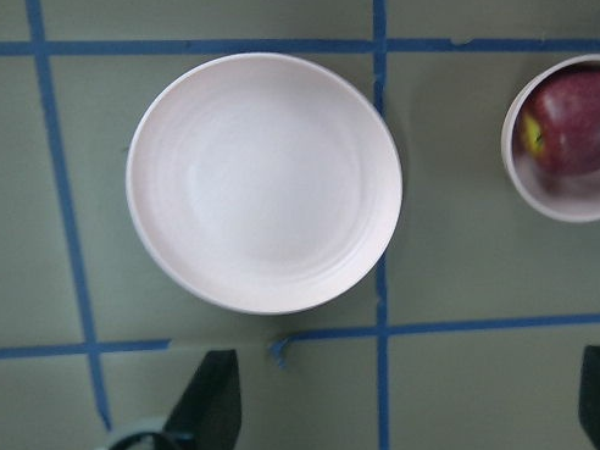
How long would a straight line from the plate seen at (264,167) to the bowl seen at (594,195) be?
About 25.5 centimetres apart.
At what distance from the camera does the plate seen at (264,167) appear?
The camera is 43.4 centimetres from the plate seen at (264,167).
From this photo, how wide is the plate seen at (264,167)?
I'd put it at 19.7 centimetres.
